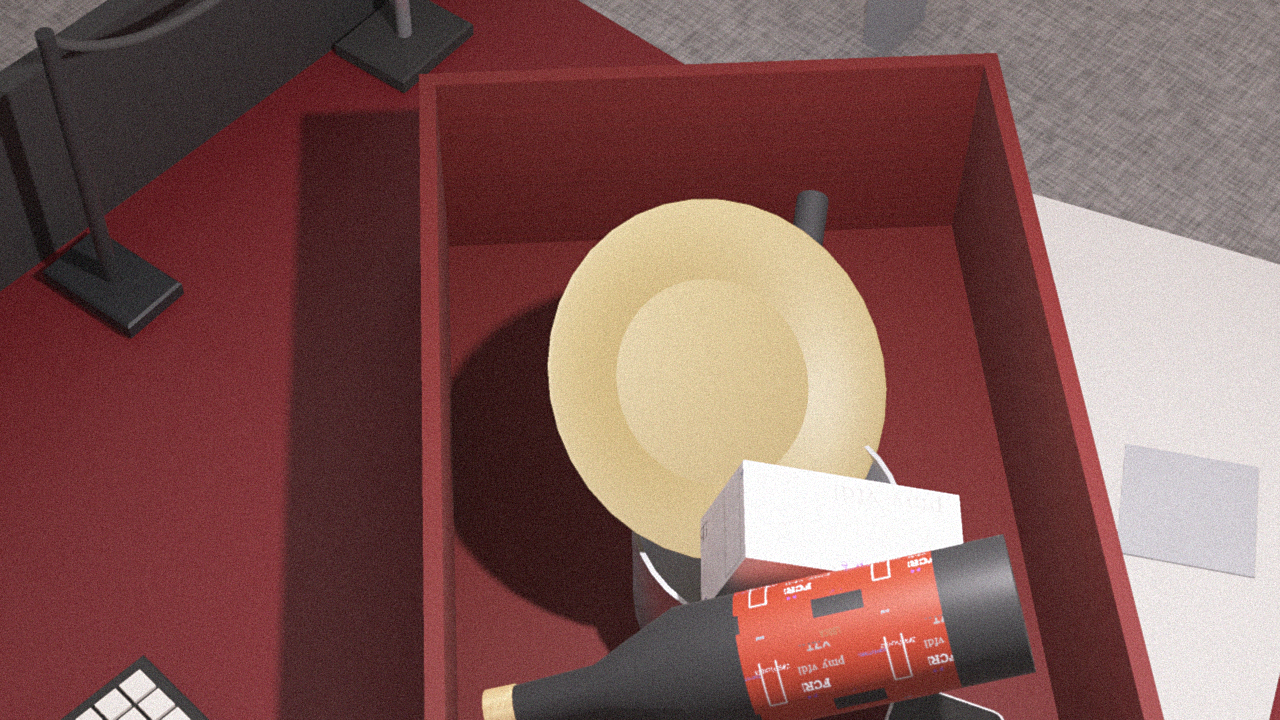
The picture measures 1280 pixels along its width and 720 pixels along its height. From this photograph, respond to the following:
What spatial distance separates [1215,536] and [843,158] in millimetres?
372

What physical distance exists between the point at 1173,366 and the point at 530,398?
461mm

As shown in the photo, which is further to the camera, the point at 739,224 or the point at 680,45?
the point at 680,45

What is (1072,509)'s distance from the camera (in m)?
1.270

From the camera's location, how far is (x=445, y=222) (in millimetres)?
1512

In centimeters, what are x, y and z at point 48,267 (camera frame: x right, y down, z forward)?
(-43.0, -6.7, 152.8)

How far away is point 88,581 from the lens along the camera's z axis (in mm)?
1381

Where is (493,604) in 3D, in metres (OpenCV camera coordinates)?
(-0.096, 0.160, 1.372)

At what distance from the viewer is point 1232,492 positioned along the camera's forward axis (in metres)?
1.438

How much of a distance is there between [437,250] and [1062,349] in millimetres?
397

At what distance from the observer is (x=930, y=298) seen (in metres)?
1.539

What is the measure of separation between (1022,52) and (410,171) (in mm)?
1407

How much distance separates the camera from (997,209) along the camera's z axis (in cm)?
143.2

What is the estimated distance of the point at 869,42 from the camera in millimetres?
2803

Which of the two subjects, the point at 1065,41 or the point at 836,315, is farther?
the point at 1065,41

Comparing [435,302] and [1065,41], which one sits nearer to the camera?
[435,302]

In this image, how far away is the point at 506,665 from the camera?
1344 millimetres
